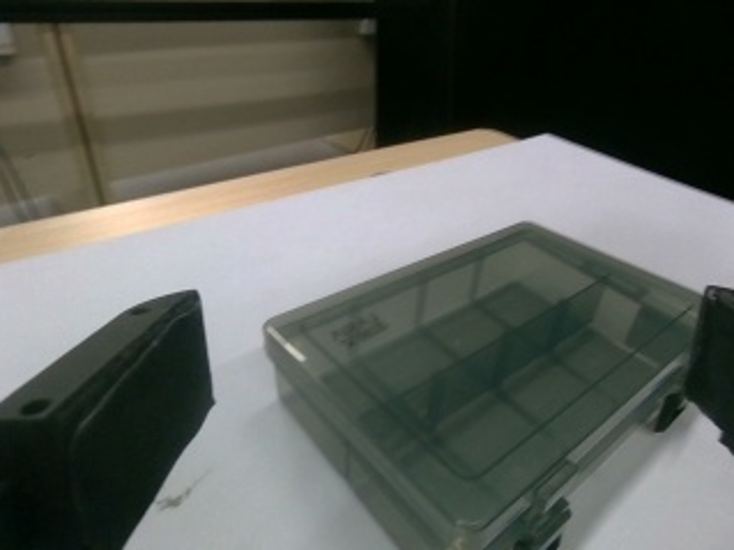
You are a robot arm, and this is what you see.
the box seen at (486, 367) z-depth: 24.9 centimetres
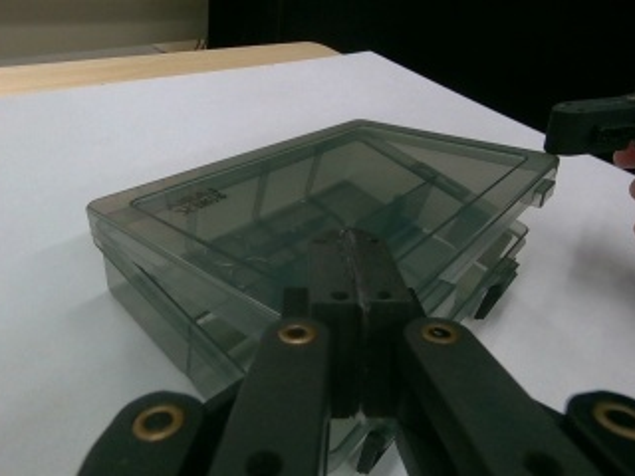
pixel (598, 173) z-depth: 46.8 centimetres
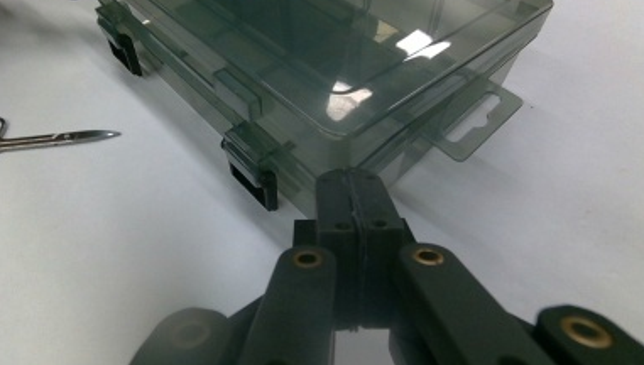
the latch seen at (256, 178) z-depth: 13.0 centimetres
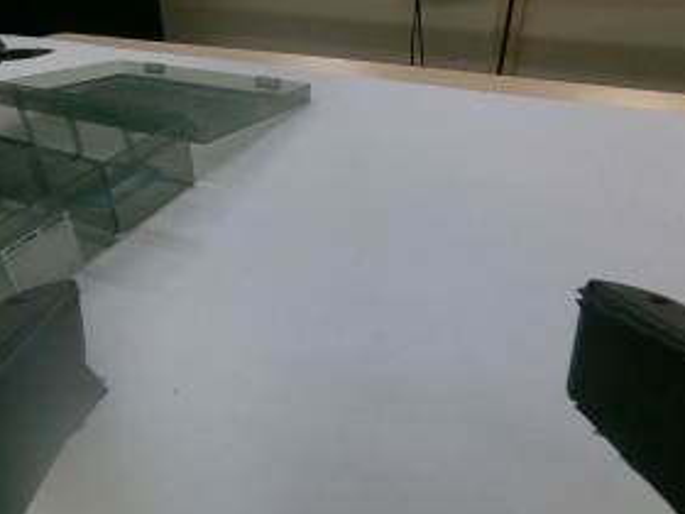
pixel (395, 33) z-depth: 150.1 centimetres
